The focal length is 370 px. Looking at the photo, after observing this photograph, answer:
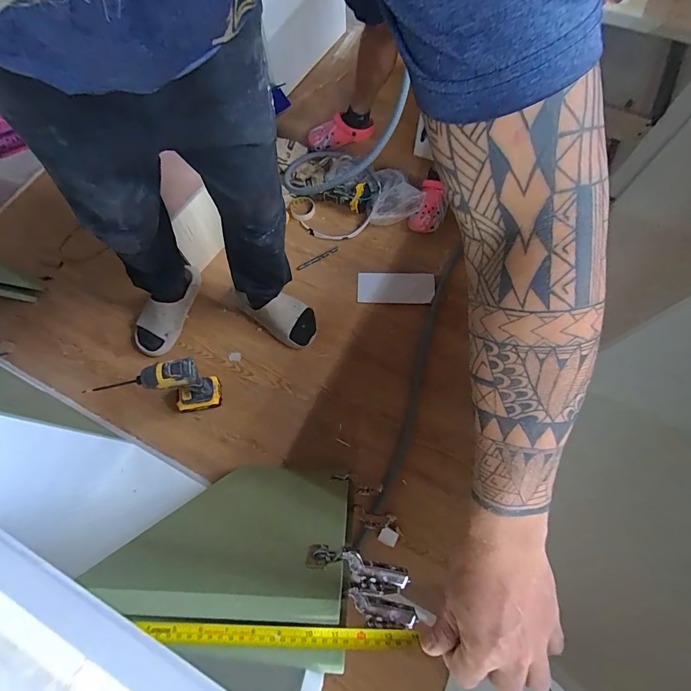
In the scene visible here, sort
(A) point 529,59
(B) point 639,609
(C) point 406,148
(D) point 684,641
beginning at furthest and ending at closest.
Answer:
(C) point 406,148
(B) point 639,609
(D) point 684,641
(A) point 529,59

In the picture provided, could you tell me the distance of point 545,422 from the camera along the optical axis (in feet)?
0.842

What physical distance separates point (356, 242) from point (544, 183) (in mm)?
1073

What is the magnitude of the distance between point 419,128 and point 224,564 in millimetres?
1394

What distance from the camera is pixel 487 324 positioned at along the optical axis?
0.256 meters

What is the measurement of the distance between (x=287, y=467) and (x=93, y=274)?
893 mm

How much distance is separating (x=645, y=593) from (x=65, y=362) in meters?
1.726

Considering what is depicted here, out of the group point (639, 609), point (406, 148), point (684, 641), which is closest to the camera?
point (684, 641)

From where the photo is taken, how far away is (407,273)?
1.170 metres

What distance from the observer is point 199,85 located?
503mm

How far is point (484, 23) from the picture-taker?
0.163m

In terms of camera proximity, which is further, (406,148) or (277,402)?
(406,148)

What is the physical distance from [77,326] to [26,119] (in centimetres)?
81.6

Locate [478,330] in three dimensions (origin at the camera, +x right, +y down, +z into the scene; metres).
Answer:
(0.096, -0.011, 0.268)

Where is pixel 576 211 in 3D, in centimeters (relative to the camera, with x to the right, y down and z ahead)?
(12.6, -7.3, 20.2)

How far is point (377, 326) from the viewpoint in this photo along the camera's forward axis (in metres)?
1.120

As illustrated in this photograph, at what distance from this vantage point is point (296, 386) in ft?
3.498

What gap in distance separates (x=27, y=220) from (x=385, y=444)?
1.401m

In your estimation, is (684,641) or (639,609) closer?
(684,641)

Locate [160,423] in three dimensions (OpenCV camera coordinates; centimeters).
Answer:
(-51.3, 21.8, 102.6)

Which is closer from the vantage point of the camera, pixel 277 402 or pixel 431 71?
pixel 431 71

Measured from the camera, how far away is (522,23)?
161 millimetres

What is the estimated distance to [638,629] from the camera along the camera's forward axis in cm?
94.5
